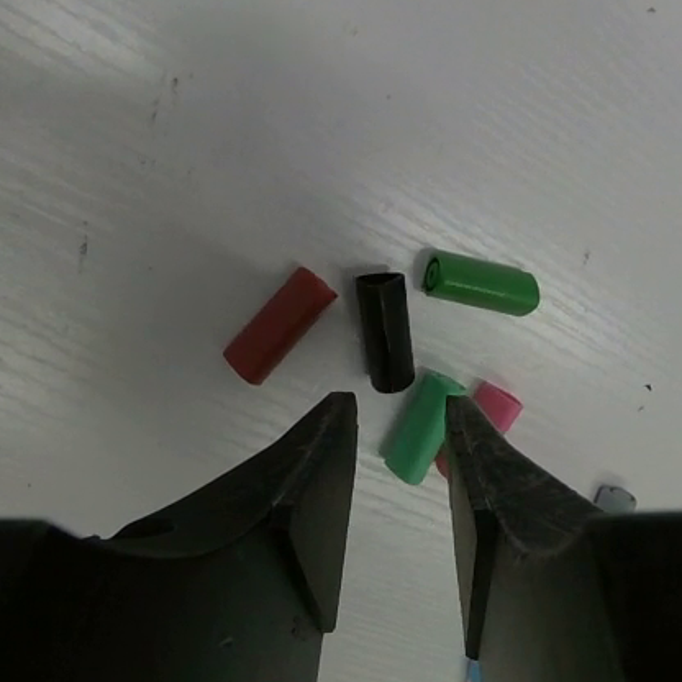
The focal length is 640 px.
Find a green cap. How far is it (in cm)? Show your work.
Location: (410, 448)
Edge pixels: (397, 475), (446, 376)
Span in the image = √((446 − 397)² + (475 − 376)²) = 110 px
Actual span ≈ 3.2 cm
Distance from the camera = focal length × actual span / span in the image = 640 × 3.2 / 110 = 18.6 cm
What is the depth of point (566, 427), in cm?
20.3
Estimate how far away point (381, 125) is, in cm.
15.6
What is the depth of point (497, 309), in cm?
17.7
